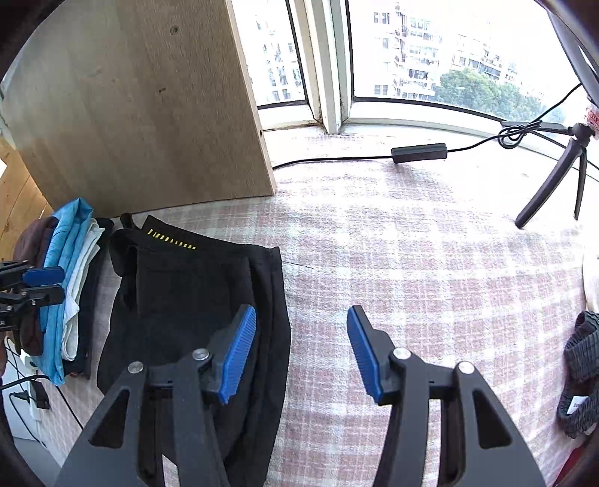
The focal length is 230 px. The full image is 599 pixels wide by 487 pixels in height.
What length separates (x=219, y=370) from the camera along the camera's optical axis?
0.070m

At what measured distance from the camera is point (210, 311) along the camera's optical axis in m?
0.195

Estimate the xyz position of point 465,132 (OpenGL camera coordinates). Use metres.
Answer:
(0.268, 0.188, -0.269)

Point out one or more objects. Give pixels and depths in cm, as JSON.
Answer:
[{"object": "pink checked cloth", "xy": [431, 270], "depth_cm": 19.1}]

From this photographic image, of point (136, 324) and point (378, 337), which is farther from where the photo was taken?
point (136, 324)

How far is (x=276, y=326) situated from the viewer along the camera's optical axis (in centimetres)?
18.1

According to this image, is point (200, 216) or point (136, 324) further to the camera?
point (200, 216)

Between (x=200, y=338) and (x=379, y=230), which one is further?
(x=379, y=230)

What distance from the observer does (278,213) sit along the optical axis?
0.245 meters

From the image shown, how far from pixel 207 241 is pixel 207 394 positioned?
18.7 centimetres

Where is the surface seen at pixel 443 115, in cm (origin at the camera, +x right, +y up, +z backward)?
(23.2, 21.6, -27.5)

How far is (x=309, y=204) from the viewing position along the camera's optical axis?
244 mm

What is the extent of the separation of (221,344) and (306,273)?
0.433 ft

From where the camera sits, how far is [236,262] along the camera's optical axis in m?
0.204

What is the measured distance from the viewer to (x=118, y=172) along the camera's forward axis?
0.211 metres

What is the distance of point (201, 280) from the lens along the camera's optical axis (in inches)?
8.09

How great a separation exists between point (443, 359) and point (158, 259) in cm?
28.7

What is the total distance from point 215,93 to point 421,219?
0.759ft
